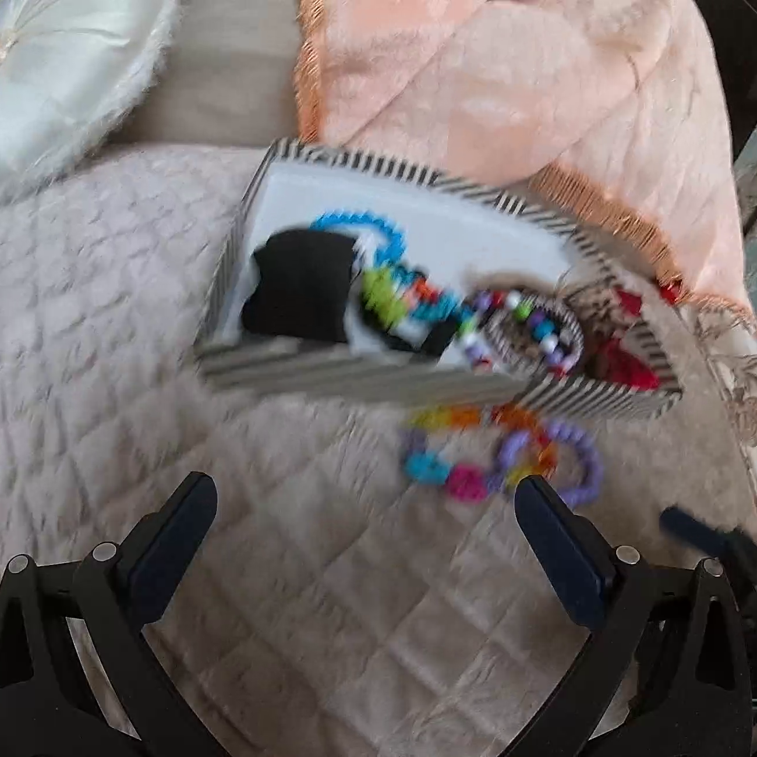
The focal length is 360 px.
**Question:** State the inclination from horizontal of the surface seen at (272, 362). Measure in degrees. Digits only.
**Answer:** 87

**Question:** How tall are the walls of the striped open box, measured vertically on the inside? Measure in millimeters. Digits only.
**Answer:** 32

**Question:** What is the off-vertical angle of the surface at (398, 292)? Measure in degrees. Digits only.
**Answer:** 67

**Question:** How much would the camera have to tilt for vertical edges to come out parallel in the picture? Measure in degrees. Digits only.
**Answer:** 49

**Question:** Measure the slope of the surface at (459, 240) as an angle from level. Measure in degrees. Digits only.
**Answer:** 3

